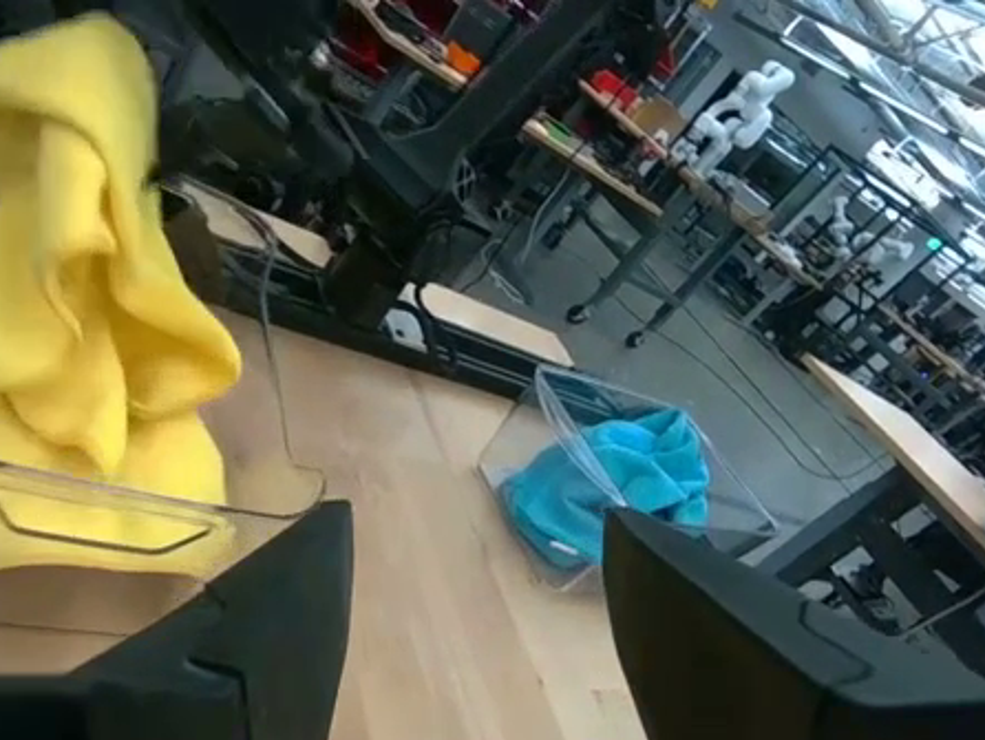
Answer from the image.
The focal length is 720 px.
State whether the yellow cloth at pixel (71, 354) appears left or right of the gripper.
Left.
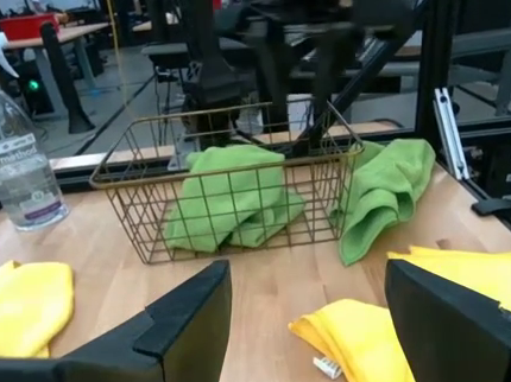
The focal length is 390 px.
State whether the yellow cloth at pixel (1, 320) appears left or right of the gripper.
Left.
